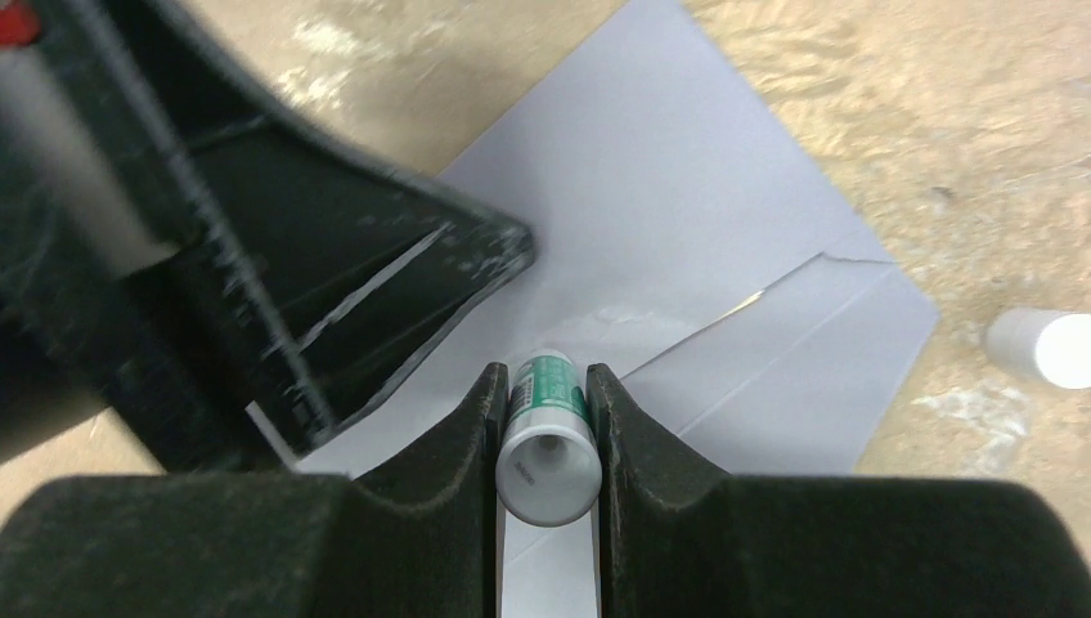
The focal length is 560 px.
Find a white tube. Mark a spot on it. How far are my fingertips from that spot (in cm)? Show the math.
Where the fingertips would meet: pixel (548, 415), depth ~ 14.8 cm
White tube: pixel (1036, 337), depth ~ 14.5 cm
Ahead = object depth - fingertip depth = 14.5 - 14.8 = -0.3 cm
Right of the fingertips ~ 12.8 cm
Down from the fingertips ~ -2.1 cm
Straight-line distance = sqrt(ahead**2 + right**2 + down**2) = sqrt((-0.3)**2 + 12.8**2 + (-2.1)**2) = 13.0 cm
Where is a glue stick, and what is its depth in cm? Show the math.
Pixel: (547, 464)
Edge pixels: (506, 430), (596, 448)
Size in the image = sqrt((596 - 506)**2 + (448 - 430)**2) = 92 px
True size ~ 1.8 cm
Distance from the camera = focal length * true size / size in the image = 560 * 1.8 / 92 = 11.0 cm
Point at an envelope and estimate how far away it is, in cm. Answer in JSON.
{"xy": [687, 215], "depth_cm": 16.9}
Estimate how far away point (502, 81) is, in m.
0.17
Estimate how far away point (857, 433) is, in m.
0.17
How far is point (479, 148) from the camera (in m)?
0.17
